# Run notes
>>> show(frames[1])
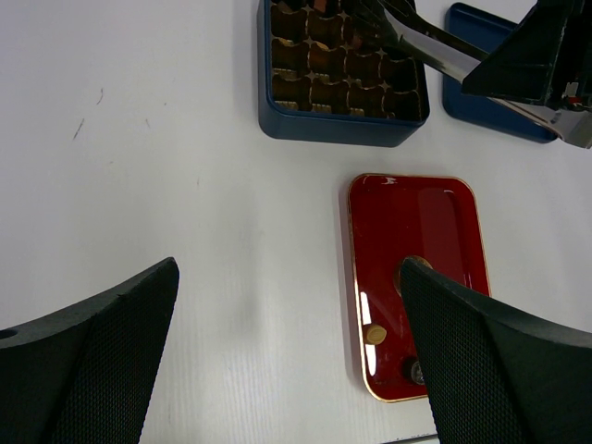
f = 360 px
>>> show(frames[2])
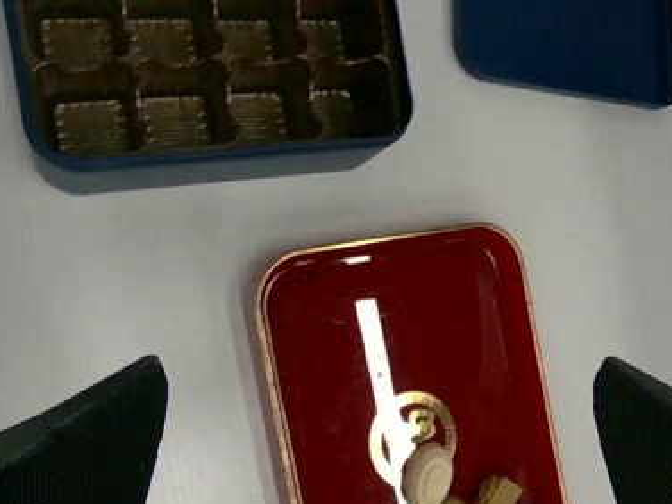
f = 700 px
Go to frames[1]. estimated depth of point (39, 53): 14 inches
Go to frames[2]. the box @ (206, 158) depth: 13 inches
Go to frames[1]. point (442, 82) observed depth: 19 inches
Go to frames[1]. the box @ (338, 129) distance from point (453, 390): 13 inches
